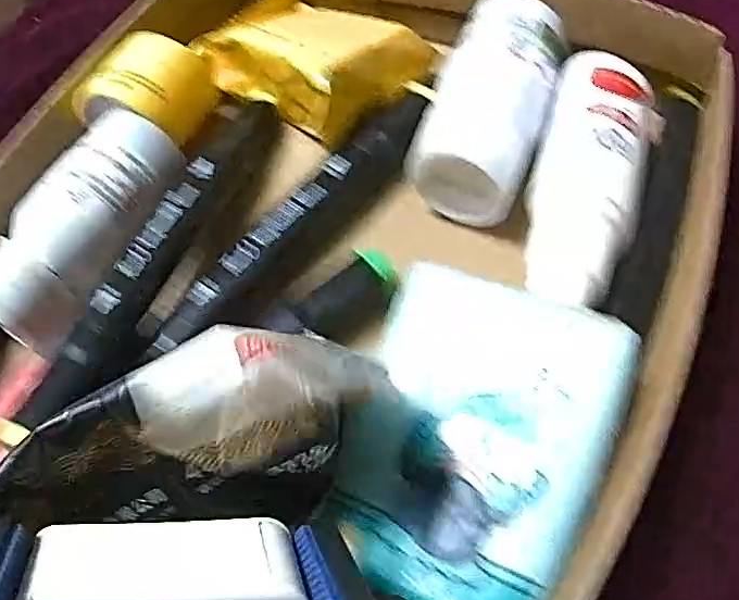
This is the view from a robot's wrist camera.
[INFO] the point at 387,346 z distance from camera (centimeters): 15.2
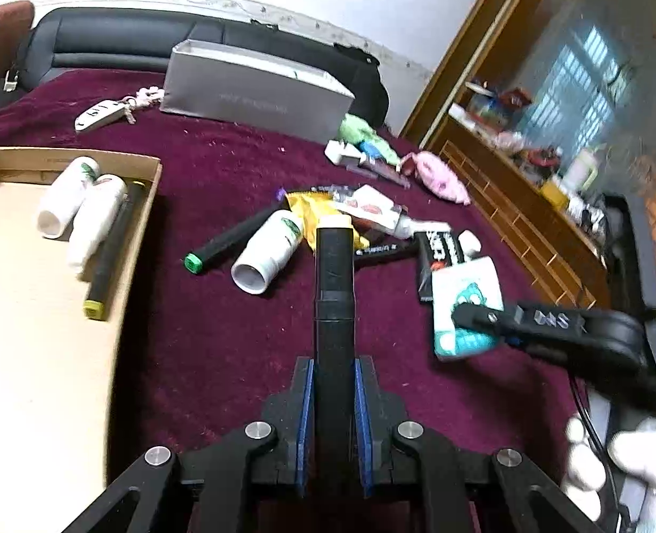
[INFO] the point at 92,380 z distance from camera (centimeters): 14.0
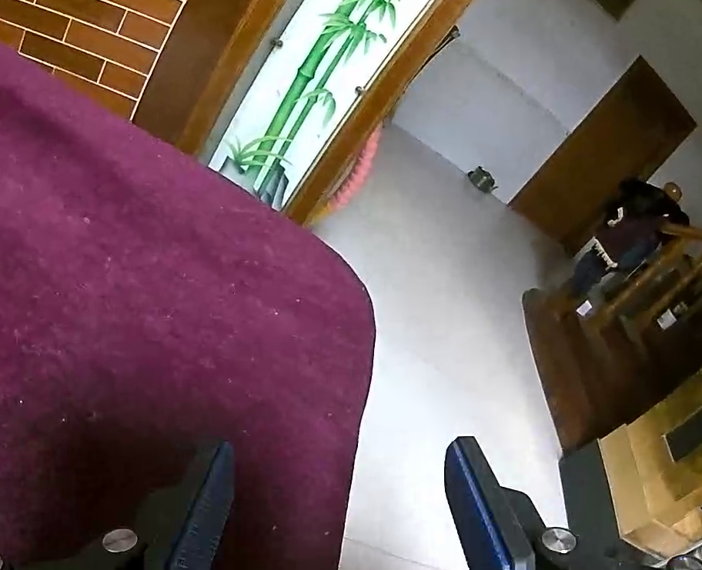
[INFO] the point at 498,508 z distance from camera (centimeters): 8.1
